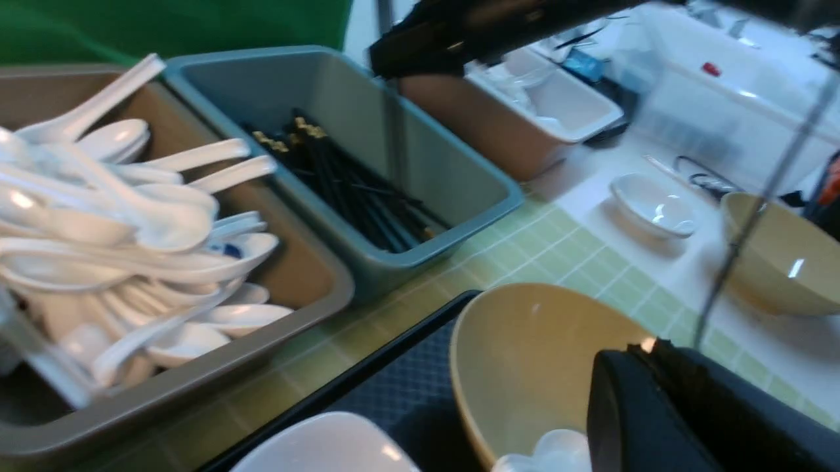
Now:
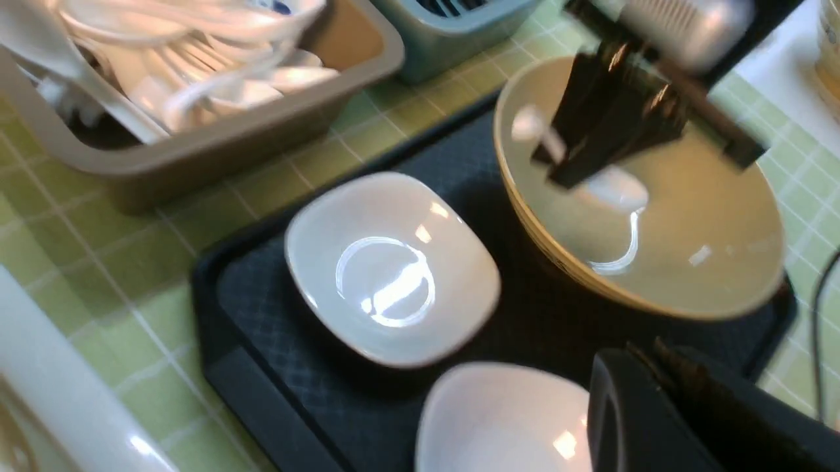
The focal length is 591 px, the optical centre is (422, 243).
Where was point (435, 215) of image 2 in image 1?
[385, 457]
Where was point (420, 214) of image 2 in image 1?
[369, 456]
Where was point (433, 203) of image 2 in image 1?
[383, 445]
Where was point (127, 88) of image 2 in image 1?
[57, 335]
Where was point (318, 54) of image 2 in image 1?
[267, 286]
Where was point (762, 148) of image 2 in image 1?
hidden
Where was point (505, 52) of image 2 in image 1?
[445, 272]
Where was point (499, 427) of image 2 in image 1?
out of view
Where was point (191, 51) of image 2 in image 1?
[133, 294]
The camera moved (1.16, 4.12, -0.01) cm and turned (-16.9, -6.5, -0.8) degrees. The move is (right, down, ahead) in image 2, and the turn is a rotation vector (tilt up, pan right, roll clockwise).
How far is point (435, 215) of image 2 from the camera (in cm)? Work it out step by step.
Same point in image 1: (385, 457)
Lens distortion: small
Without the rotation = (385, 457) rotated by (16.9, 6.5, 0.8) degrees = (451, 274)
Shift in y = 274 − 215 = 59 px
Pixels from centre = 274 − 243 = 31 px
Depth = (focal length × move down − pixels from centre × move ahead) ÷ shift = (591 × 4.12 − 31 × (-0.01)) ÷ 59 = (2434.92 − (-0.31)) ÷ 59 = 2435.23 ÷ 59 = 41.3 cm
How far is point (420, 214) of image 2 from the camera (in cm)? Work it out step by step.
Same point in image 1: (369, 456)
Lens distortion: small
Without the rotation = (369, 456) rotated by (16.9, 6.5, 0.8) degrees = (436, 272)
Shift in y = 272 − 214 = 58 px
Pixels from centre = 272 − 243 = 29 px
Depth = (focal length × move down − pixels from centre × move ahead) ÷ shift = (591 × 4.12 − 29 × (-0.01)) ÷ 58 = (2434.92 − (-0.29)) ÷ 58 = 2435.21 ÷ 58 = 42.0 cm
